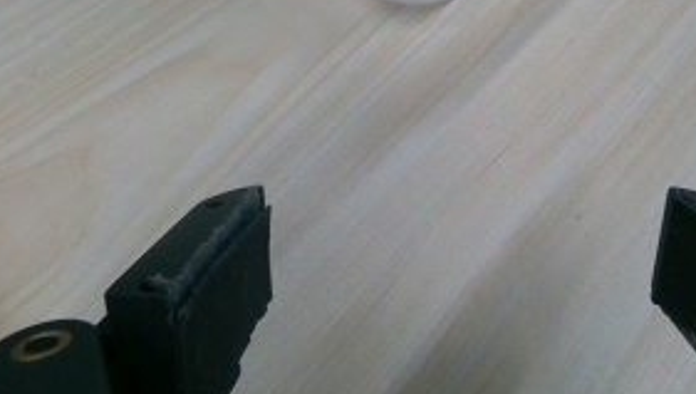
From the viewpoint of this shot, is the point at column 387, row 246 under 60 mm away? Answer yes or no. no
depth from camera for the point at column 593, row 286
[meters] approx. 0.135 m
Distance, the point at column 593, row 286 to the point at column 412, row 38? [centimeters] approx. 9.4 cm
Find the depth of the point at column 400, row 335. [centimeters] approx. 13.4 cm
